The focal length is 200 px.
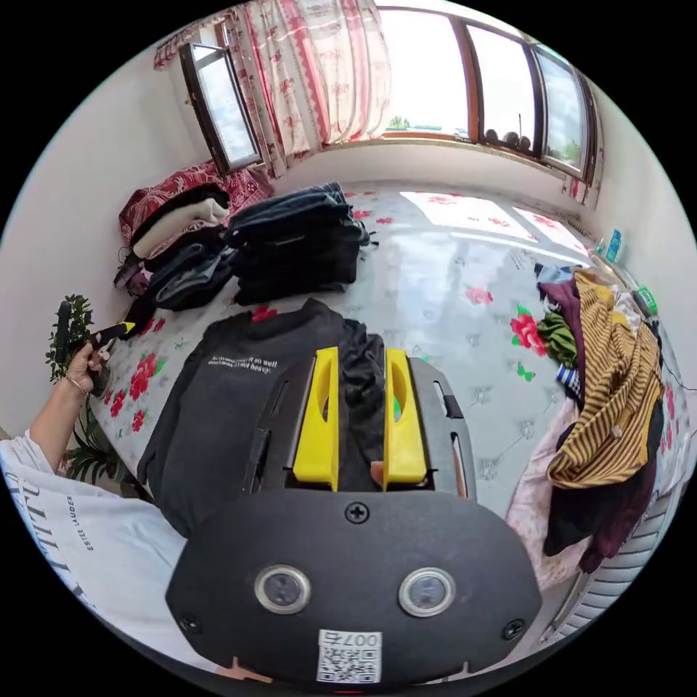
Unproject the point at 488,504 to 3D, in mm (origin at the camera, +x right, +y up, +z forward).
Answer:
(246, -264, 252)

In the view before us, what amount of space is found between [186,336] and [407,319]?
800 millimetres

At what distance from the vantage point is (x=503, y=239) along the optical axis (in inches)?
28.12

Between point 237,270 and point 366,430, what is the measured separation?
60.4 centimetres

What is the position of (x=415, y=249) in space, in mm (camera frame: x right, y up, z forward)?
(255, 408, 703)

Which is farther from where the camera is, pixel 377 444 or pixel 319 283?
pixel 319 283

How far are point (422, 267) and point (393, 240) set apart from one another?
22.9 centimetres

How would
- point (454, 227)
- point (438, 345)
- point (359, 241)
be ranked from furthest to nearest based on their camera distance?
point (454, 227) > point (359, 241) > point (438, 345)

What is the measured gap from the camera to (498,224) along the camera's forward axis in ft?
2.647

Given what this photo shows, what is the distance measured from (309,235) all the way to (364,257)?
0.868 feet

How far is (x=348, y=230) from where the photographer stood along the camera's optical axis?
50.9 centimetres

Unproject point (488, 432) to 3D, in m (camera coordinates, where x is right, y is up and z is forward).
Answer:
(0.269, -0.149, 0.326)

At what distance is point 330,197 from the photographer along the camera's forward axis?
18.84 inches

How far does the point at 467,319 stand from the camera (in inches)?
19.03

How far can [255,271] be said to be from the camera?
570 millimetres

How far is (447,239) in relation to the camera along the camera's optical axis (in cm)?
73.2

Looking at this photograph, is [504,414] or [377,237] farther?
[377,237]

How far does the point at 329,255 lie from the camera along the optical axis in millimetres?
526

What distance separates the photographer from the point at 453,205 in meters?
0.974

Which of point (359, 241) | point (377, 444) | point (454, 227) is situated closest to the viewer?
point (377, 444)

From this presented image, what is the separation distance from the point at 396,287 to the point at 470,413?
0.408m

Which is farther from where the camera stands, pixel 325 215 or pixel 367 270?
pixel 367 270

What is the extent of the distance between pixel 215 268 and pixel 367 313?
0.621 meters
